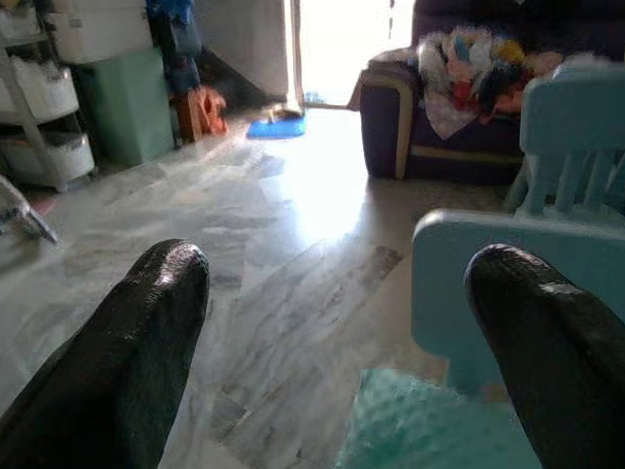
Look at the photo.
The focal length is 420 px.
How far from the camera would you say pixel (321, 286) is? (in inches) 54.5 inches
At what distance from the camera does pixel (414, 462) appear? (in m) 0.433 metres
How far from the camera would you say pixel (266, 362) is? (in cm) 113.0 centimetres
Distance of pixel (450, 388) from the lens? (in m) 0.560 metres
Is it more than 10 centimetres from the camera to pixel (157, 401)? no
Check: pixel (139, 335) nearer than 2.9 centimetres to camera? no
